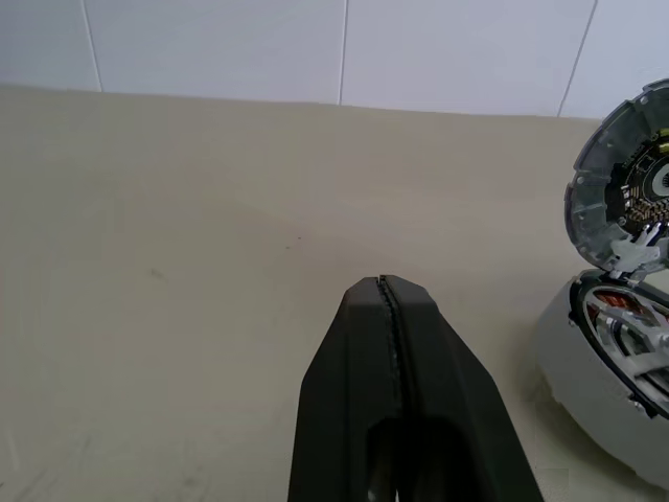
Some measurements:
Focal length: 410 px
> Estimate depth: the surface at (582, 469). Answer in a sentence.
It's 13.9 centimeters away.
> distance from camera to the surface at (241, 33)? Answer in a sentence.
Its depth is about 54.7 centimeters.
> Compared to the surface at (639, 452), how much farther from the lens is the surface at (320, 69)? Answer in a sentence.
Depth difference is 44.5 centimeters.
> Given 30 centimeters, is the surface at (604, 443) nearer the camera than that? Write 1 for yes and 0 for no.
1
